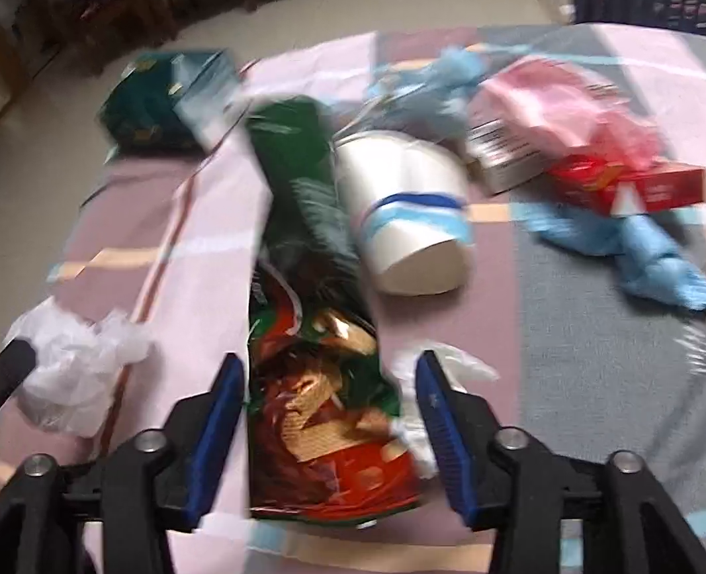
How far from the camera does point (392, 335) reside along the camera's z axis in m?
0.228

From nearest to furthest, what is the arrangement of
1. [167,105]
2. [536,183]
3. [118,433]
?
[118,433] < [536,183] < [167,105]

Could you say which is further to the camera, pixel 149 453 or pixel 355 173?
pixel 355 173

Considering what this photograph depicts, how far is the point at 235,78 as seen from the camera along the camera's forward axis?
1.179 feet

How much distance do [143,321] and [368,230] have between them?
18.2 centimetres

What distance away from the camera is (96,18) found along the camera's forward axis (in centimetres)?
173.6

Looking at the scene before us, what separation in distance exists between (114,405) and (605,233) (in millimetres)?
336

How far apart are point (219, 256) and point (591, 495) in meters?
0.274

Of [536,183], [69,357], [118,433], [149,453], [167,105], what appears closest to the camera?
[149,453]

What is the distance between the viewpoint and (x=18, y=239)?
1.363 meters

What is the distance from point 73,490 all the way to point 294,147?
104mm

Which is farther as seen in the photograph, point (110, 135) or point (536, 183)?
point (110, 135)

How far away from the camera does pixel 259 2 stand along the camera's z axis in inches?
72.70

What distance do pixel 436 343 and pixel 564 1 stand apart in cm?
153.0

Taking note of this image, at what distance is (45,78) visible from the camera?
271.4 centimetres

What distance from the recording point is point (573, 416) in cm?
18.1

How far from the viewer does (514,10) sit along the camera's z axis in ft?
4.263

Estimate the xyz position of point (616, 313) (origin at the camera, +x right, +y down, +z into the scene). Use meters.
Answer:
(0.153, 0.018, 0.202)

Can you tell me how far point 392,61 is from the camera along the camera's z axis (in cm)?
37.4

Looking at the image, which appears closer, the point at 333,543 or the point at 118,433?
the point at 333,543

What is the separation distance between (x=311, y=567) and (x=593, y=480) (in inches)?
6.08

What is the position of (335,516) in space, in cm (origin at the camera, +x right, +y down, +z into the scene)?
(-0.4, 6.6, 10.4)

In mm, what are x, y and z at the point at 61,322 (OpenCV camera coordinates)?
(-159, 23, 182)
